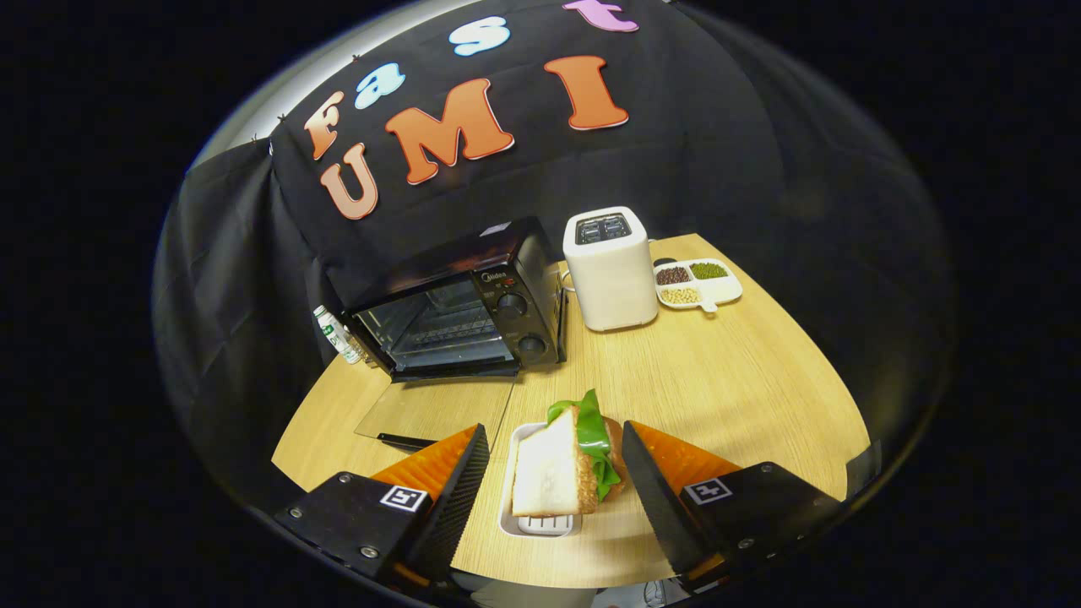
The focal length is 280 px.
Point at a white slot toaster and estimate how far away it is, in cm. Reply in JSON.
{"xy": [605, 243], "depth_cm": 33.6}
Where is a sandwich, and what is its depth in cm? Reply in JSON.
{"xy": [594, 475], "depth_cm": 16.9}
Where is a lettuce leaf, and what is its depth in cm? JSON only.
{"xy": [594, 442], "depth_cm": 17.8}
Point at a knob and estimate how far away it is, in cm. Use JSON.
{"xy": [512, 306], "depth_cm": 30.5}
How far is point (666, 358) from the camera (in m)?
0.34
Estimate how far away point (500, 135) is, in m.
0.55
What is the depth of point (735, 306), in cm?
36.1
